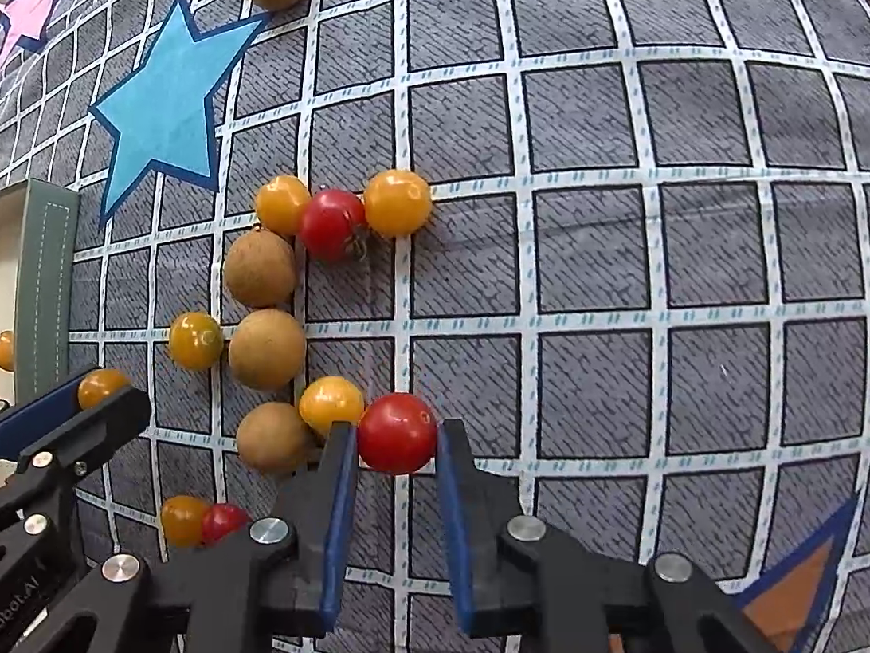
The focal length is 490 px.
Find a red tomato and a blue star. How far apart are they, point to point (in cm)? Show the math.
Red tomato: at (398, 426), depth: about 11.7 cm
Blue star: at (159, 116), depth: about 20.9 cm
Offset across the image: about 17.0 cm
Depth offset = 20.9 - 11.7 = 9.2 cm
Total distance = sqrt(offset across the image^2 + depth offset^2) = sqrt(17.0^2 + 9.2^2) = 19.3 cm
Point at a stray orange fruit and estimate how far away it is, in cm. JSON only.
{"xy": [97, 387], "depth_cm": 15.2}
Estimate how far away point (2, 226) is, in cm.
26.6
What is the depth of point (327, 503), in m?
0.086
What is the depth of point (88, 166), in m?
0.230
